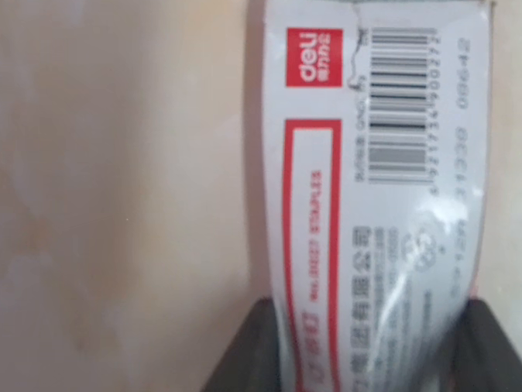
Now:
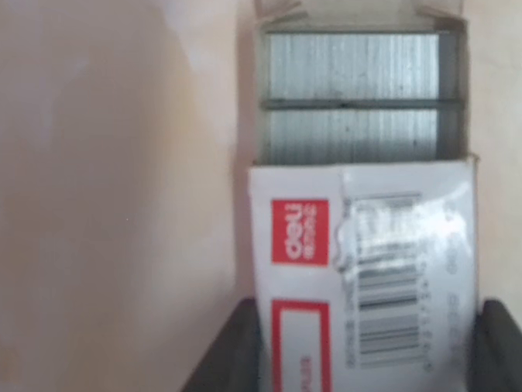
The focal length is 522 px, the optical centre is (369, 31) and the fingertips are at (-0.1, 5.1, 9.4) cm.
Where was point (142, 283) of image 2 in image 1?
[168, 159]
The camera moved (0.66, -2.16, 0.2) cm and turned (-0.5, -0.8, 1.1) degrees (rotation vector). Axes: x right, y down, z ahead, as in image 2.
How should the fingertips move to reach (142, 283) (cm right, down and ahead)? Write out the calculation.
Match in image 1: (168, 159)
Lens distortion: small
Corrected for the turn = (168, 159) rotated by (0.5, 0.8, -1.1) degrees = (179, 157)
Parallax in y = 157 - 283 = -126 px
Pixels from centre = 157 - 31 = 126 px
Depth = (focal length × move down - pixels from centre × move ahead) / parallax = (522 × (-2.16) - 126 × 0.2) / (-126) = (-1127.52 - 25.2) / (-126) = -1152.72 / (-126) = 9.1 cm
Right of the camera ≈ -4.0 cm
Down from the camera ≈ 4.1 cm
From the fingertips = (right, down, depth) - fingertips = (-4.0, 4.1, 9.1) - (-0.1, 5.1, 9.4) = (-3.9, -1.0, -0.3) cm
Between the fingers? maybe
